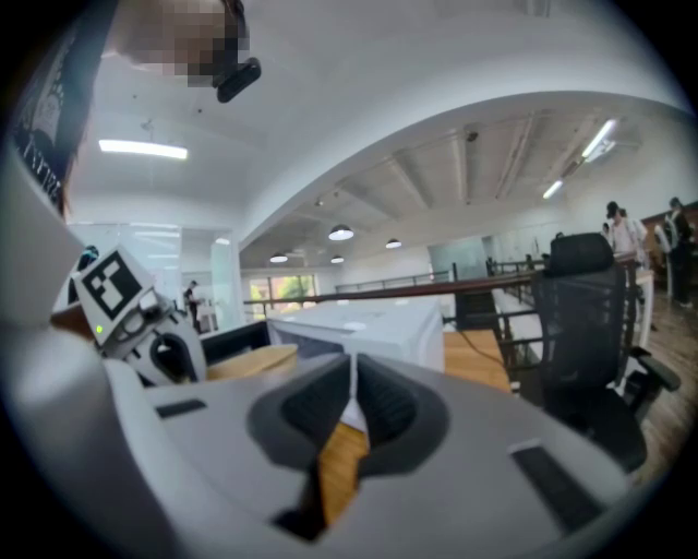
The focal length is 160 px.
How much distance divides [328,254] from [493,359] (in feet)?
20.11

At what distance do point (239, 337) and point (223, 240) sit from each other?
11.914 feet

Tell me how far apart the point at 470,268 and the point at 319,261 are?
5289 mm

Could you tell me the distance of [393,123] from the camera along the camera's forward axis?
0.98 m

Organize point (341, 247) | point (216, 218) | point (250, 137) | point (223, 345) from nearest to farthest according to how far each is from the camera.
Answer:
point (223, 345) → point (250, 137) → point (216, 218) → point (341, 247)

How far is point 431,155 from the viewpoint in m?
3.00

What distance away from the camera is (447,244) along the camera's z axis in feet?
16.59

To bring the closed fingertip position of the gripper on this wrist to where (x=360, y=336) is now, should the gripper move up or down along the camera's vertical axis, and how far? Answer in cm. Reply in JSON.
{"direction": "down", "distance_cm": 3.1}

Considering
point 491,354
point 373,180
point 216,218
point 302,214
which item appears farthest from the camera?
point 302,214

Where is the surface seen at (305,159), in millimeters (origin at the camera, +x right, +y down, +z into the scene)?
(-520, -1291, 1587)

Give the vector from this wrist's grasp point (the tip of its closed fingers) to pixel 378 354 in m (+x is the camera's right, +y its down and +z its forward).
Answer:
(0.041, 0.049, 0.093)

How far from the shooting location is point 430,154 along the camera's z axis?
2.96 m

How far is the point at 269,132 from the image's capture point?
216.1 centimetres

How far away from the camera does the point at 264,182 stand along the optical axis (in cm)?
220.1

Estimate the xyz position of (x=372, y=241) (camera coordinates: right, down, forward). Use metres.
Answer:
(0.753, -1.262, 6.091)

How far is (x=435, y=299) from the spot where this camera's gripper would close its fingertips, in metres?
0.33

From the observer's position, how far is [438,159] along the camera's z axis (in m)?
3.12

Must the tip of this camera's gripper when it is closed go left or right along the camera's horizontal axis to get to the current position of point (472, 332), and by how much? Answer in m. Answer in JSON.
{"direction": "right", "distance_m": 0.576}

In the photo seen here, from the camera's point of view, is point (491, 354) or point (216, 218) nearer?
point (491, 354)

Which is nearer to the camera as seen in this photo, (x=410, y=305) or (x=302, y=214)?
(x=410, y=305)

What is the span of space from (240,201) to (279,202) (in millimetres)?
1704

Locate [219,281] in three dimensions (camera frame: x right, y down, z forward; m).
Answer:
(-2.901, 0.127, 3.031)

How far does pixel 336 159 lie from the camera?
131.8cm

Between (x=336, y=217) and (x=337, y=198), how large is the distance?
3.466 ft

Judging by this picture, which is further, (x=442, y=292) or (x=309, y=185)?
(x=309, y=185)

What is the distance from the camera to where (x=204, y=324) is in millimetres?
3654

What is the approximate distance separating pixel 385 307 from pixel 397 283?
5424mm
